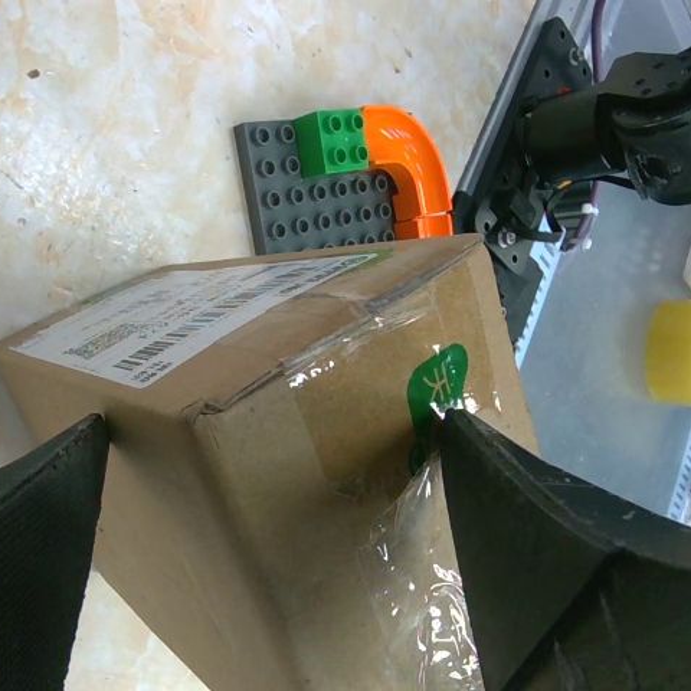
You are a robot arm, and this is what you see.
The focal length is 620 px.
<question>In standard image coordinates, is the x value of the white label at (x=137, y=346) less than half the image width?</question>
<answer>yes</answer>
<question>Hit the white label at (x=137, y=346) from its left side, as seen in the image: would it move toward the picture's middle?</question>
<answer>yes</answer>
